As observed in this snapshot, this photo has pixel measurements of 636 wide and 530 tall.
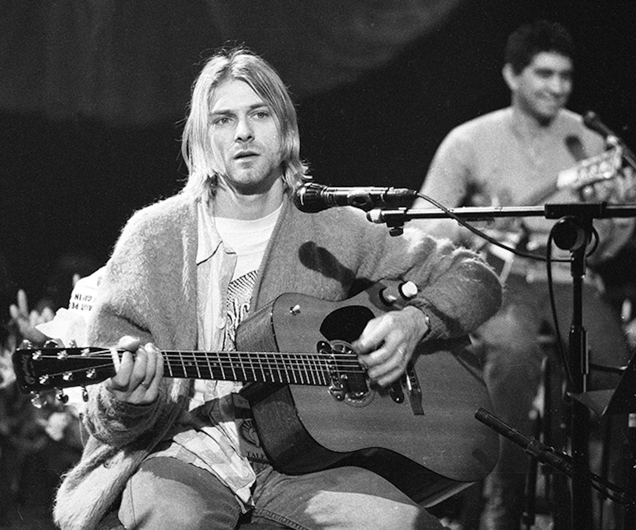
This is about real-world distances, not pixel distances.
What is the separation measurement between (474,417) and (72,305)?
139 cm

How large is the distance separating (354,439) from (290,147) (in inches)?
39.9

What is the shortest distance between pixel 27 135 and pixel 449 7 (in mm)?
1795

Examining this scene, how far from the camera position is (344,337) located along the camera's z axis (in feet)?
16.1

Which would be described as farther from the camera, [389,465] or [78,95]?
[78,95]

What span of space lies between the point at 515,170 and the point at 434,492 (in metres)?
2.24

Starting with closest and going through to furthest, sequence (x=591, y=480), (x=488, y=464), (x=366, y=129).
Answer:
(x=591, y=480) → (x=488, y=464) → (x=366, y=129)

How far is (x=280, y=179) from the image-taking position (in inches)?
209

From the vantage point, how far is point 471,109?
22.2 ft

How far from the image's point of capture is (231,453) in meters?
4.62

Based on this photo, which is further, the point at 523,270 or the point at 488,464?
the point at 523,270

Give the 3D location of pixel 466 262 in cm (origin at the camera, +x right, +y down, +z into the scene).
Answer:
(44, -1, 534)

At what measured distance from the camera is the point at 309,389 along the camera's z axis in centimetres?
463

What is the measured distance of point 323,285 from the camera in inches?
200

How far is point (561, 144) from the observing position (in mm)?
7047

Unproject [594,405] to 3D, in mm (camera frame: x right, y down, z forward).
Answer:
(614, 313, 3988)

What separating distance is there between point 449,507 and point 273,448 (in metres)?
1.99

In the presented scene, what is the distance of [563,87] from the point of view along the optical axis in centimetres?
708

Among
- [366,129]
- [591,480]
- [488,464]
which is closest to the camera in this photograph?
[591,480]

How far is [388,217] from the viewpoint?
4.32m

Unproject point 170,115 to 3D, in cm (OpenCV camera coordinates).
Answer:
(-49, -49, 593)

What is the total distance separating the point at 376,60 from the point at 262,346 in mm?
2130

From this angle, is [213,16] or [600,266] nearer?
[213,16]
